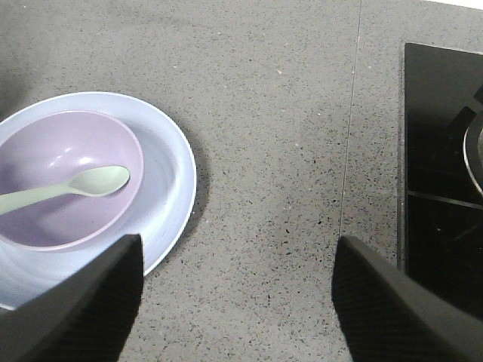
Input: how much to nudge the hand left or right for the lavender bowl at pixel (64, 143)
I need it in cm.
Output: Lining my fingers up with the lavender bowl at pixel (64, 143) takes a sideways move of 17.1 cm left.
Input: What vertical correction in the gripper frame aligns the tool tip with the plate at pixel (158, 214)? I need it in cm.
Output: The up/down move of the end effector in its own frame that lines it up with the plate at pixel (158, 214) is 9.2 cm down.
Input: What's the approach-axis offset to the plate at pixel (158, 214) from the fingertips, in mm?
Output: The approach depth from the fingertips to the plate at pixel (158, 214) is about 205 mm.
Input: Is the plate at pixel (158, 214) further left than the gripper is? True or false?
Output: True.
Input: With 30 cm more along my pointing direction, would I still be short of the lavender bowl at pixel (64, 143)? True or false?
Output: False.
